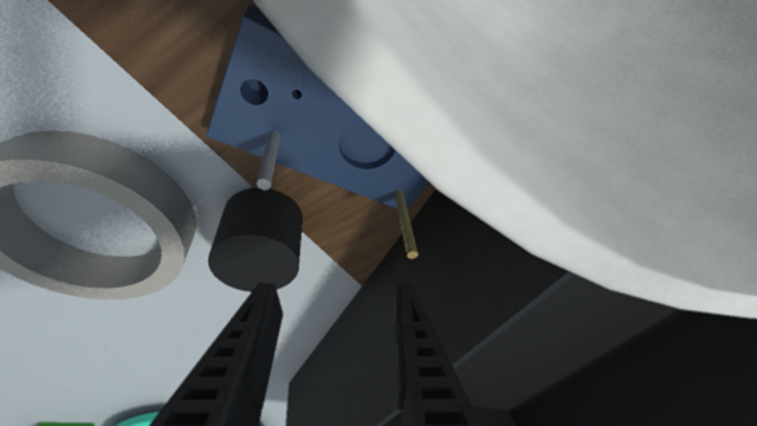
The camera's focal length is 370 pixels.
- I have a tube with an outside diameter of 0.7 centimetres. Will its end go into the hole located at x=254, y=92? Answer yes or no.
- Yes
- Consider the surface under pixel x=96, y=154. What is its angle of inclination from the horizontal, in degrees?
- 90 deg
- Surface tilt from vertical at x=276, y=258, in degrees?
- 90 deg
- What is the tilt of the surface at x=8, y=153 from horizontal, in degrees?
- 90 deg
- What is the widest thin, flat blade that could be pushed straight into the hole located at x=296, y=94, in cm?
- 0.4 centimetres
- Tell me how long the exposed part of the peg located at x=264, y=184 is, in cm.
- 3.6 centimetres
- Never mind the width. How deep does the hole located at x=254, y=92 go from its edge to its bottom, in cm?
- 1.4 centimetres
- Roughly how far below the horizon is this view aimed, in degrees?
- 48 deg
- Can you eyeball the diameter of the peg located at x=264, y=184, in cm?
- 0.5 centimetres
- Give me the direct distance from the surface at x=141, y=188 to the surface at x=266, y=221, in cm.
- 5.9 centimetres
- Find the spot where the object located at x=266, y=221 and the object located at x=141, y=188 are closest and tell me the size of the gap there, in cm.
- 1.6 centimetres
